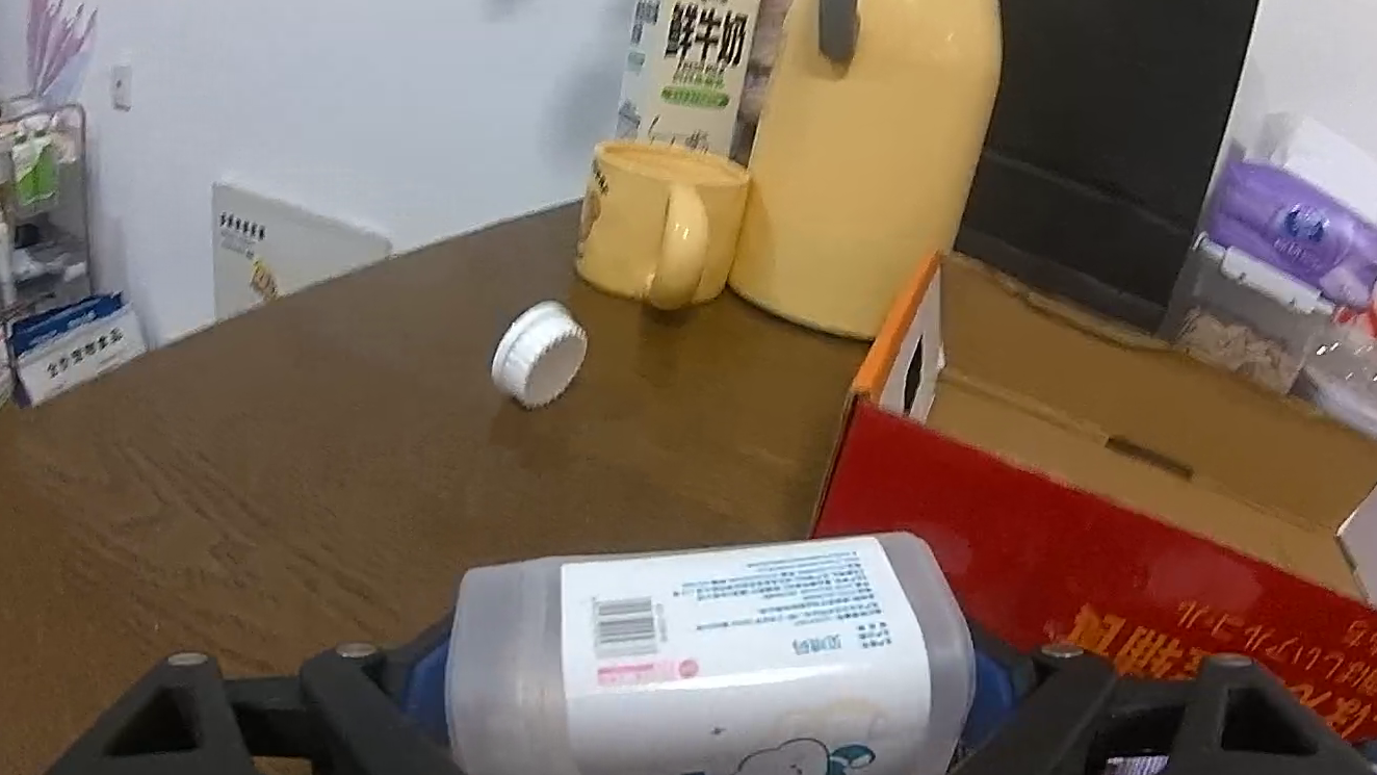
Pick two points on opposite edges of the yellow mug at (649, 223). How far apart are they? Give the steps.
Physical size: about 9.3 cm
Opposite edges: (583, 209), (737, 242)
Size in the image = sqrt((737 - 583)^2 + (242 - 209)^2) = 157 px
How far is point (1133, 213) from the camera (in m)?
0.485
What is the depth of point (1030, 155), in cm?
50.8
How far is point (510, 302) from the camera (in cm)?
40.9
